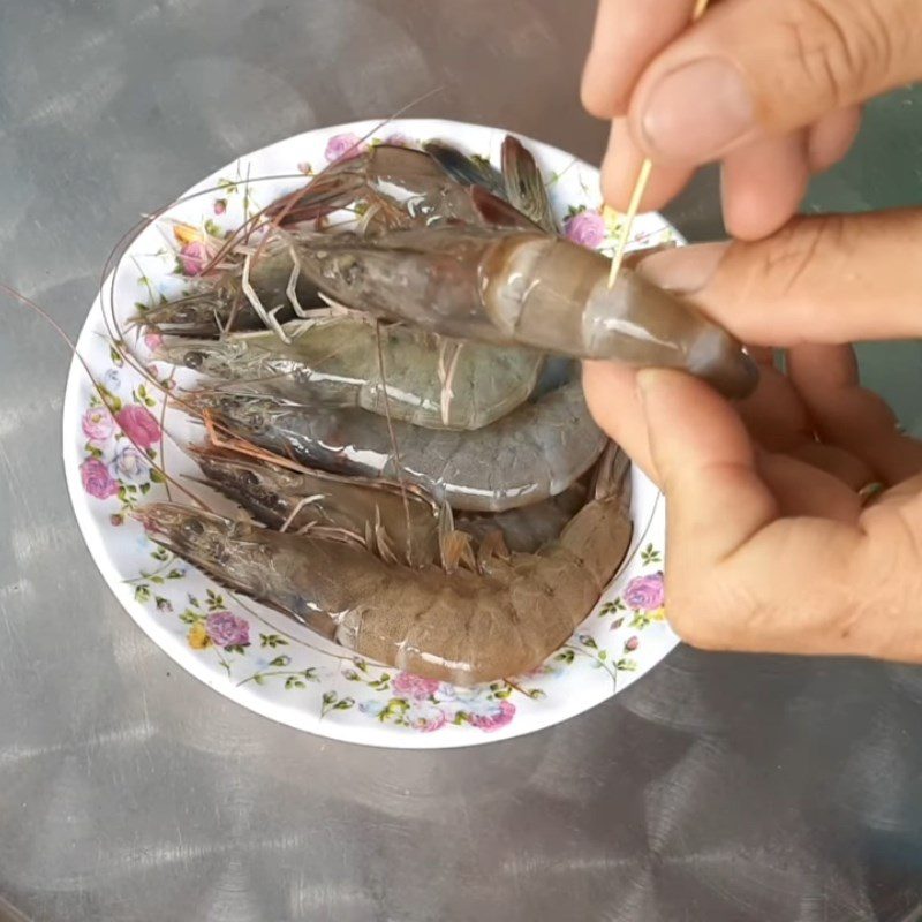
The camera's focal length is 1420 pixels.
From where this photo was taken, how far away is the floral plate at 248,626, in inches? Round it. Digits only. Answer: 14
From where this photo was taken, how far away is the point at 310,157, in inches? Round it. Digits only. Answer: 14
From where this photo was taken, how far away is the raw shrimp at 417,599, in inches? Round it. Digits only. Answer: 15
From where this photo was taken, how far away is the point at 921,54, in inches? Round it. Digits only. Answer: 10
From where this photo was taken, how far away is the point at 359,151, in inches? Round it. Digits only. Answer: 14
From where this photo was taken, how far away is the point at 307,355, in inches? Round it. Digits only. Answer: 16
